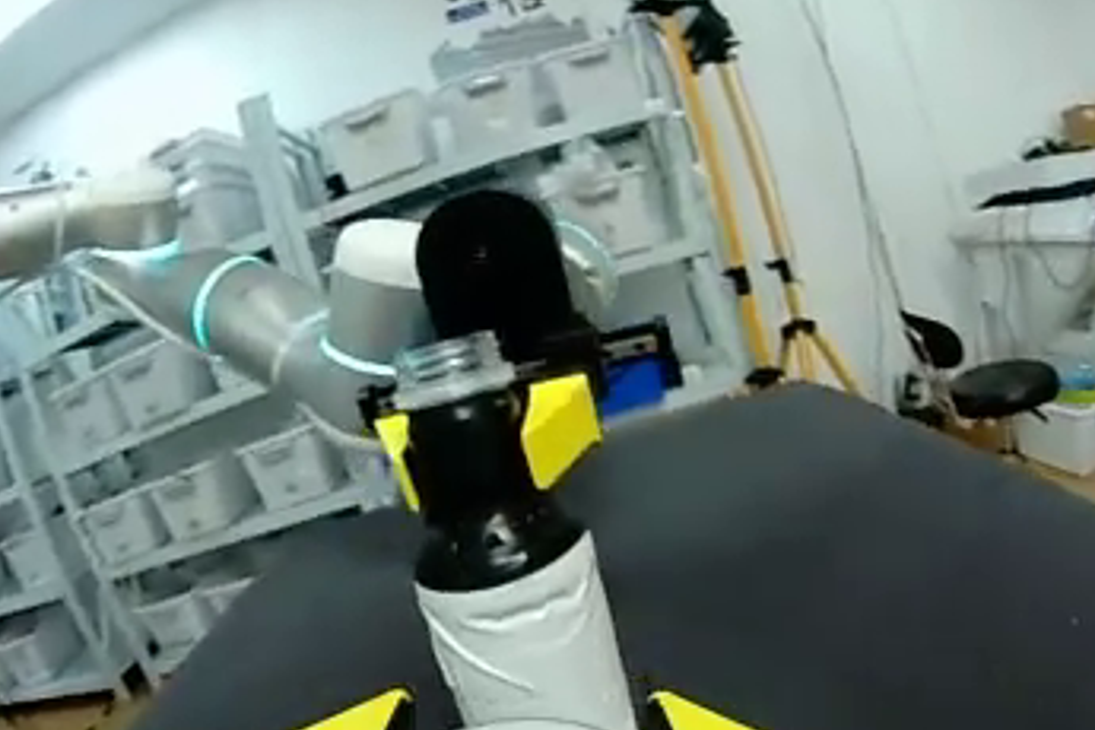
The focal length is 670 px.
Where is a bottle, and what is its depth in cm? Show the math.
Position in the image: (509, 591)
Edge pixels: (418, 575), (584, 533)
Span in the image = sqrt((584 - 418)^2 + (575 - 533)^2) = 171 px
True span ≈ 5.5 cm
Distance = focal length * true span / span in the image = 670 * 5.5 / 171 = 21.5 cm
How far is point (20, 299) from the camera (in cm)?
193.4
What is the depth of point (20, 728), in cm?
204.7
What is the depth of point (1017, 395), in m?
1.269
